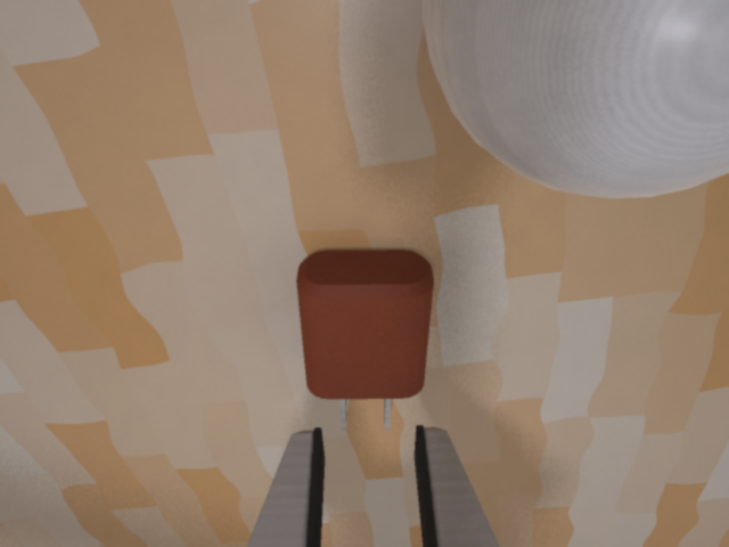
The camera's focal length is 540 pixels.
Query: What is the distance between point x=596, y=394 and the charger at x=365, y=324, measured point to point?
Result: about 8.8 cm
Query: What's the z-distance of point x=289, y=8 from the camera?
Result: about 10.2 cm
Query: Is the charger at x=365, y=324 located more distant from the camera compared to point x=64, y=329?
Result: no
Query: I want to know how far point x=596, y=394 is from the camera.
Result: about 17.0 cm
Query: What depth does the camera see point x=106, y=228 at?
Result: about 13.1 cm
